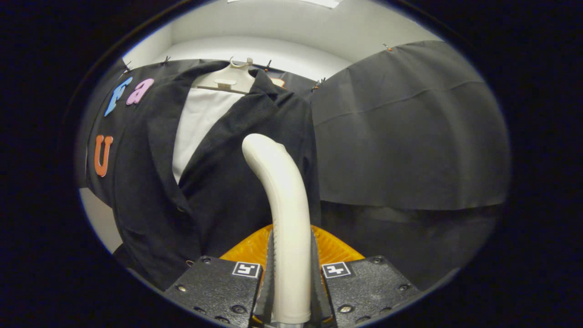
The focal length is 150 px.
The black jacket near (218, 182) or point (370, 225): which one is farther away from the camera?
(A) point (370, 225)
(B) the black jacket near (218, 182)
(A)
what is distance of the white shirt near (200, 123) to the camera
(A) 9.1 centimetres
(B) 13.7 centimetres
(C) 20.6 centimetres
(C)
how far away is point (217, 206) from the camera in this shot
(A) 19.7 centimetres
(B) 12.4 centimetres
(A)
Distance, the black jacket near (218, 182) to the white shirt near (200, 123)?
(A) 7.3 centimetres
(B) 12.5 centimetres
(B)
